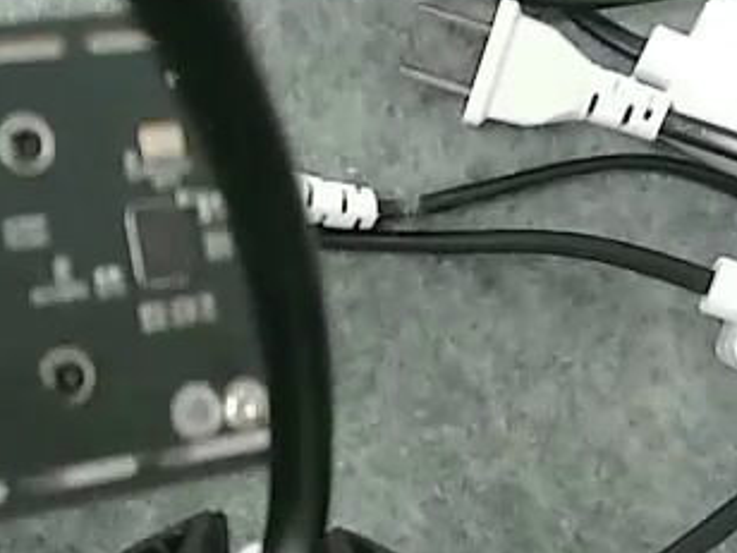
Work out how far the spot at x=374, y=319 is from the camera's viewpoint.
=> 9.2in
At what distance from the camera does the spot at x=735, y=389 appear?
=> 9.5in
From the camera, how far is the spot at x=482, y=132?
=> 9.2in
